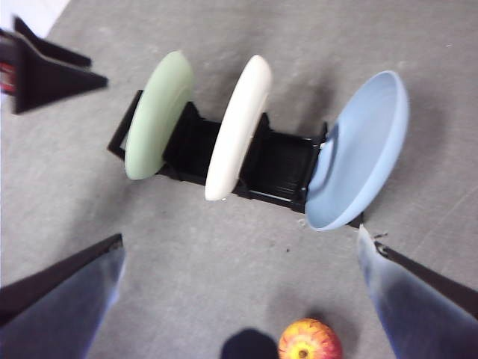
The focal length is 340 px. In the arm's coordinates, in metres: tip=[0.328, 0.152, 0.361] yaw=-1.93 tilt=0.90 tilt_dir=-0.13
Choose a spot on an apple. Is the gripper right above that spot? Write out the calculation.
Apple: at (308, 339)
Going straight down, the gripper lands at: (311, 320)
Gap right in the picture: about -0.004 m
Gap up in the picture: about -0.020 m
Picture right, in the arm's axes = (cos(yaw), sin(yaw)) = (cos(-1.93), sin(-1.93)) = (-0.352, -0.936)
Picture up, in the arm's axes = (-sin(yaw), cos(yaw)) = (0.936, -0.352)
Move = gap right * picture right + gap up * picture up = -0.004 * (-0.352, -0.936) + (-0.020) * (0.936, -0.352) = (-0.017, 0.011) m
Goal = tip + move = (0.328, 0.152) + (-0.017, 0.011) = (0.311, 0.163) m
Length of the move = sqrt((-0.017)^2 + 0.011^2) = 0.02025 m
Lined up (within 0.02 m)? 0.02025 >= 0.02, so no
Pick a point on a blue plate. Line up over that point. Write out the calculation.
Blue plate: at (359, 153)
Going straight down, the gripper lands at: (311, 320)
Gap right in the picture: about 0.076 m
Gap up in the picture: about 0.181 m
Picture right, in the arm's axes = (cos(yaw), sin(yaw)) = (cos(-1.93), sin(-1.93)) = (-0.352, -0.936)
Picture up, in the arm's axes = (-sin(yaw), cos(yaw)) = (0.936, -0.352)
Move = gap right * picture right + gap up * picture up = 0.076 * (-0.352, -0.936) + 0.181 * (0.936, -0.352) = (0.143, -0.135) m
Goal = tip + move = (0.328, 0.152) + (0.143, -0.135) = (0.471, 0.017) m
Length of the move = sqrt(0.143^2 + (-0.135)^2) = 0.197 m
Lined up already (within 0.02 m)? 0.197 >= 0.02, so no
